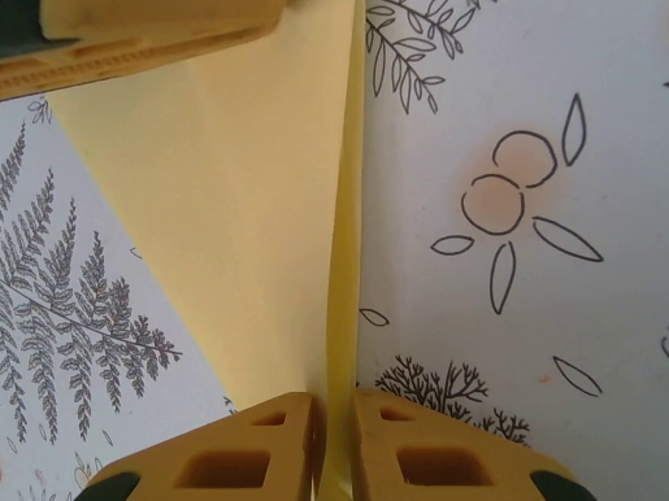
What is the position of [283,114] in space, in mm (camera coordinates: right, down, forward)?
(-9, -25, 93)

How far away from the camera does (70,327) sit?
0.14m

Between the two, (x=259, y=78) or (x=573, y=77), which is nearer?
(x=573, y=77)

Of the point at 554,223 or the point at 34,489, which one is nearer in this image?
the point at 554,223

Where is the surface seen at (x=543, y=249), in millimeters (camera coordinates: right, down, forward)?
(30, 0, 75)

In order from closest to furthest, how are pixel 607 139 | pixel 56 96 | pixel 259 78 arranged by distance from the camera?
pixel 607 139 → pixel 259 78 → pixel 56 96

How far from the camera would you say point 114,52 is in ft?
0.22

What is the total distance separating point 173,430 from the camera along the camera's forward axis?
0.12 metres

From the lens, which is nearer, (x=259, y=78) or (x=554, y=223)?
(x=554, y=223)

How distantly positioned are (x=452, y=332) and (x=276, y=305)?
36 mm

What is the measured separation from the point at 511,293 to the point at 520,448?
0.86 inches

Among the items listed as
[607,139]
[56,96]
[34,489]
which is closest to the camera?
[607,139]

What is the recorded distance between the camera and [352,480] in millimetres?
90

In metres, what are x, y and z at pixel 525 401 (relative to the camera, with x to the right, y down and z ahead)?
(0.029, 0.023, 0.079)

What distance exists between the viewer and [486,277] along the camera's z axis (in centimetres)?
8.0

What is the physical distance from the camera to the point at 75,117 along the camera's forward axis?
0.13m

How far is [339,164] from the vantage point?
0.09 meters

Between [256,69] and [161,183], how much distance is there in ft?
0.12

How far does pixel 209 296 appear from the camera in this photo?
0.11m

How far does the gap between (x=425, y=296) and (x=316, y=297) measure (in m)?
0.02

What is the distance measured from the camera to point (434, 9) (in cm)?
7.8

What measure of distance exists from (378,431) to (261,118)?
0.192ft
